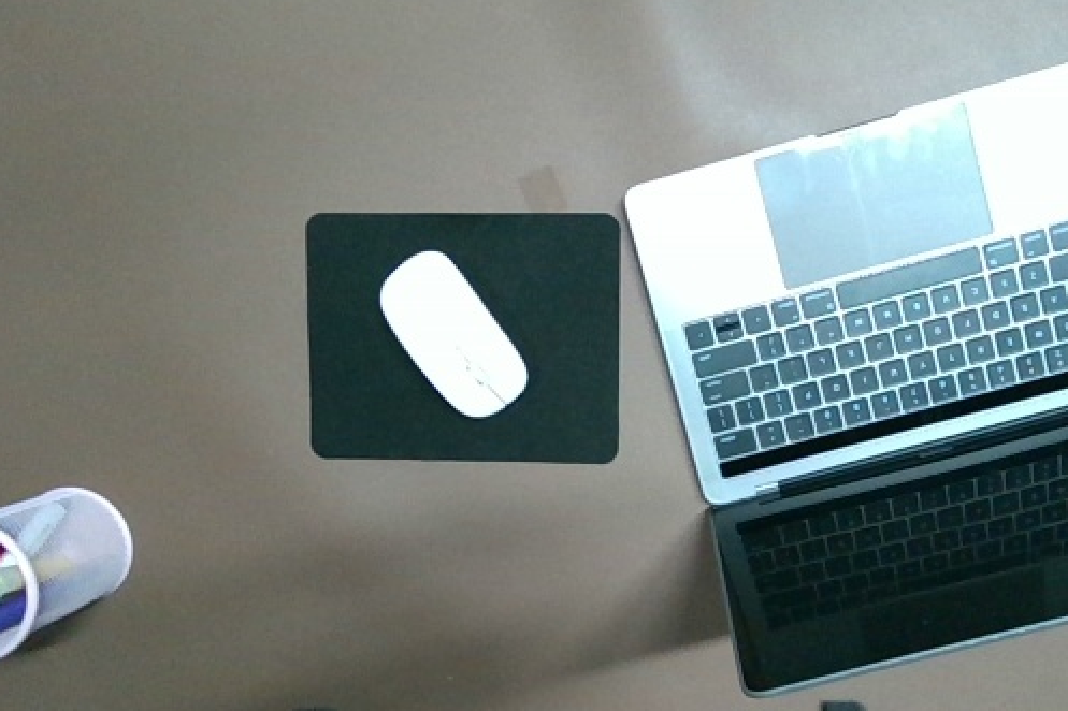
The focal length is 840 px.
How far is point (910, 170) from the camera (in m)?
0.513
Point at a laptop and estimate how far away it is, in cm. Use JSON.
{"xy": [912, 284], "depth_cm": 52.1}
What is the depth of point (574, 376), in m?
0.543
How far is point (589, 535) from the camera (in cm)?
55.6
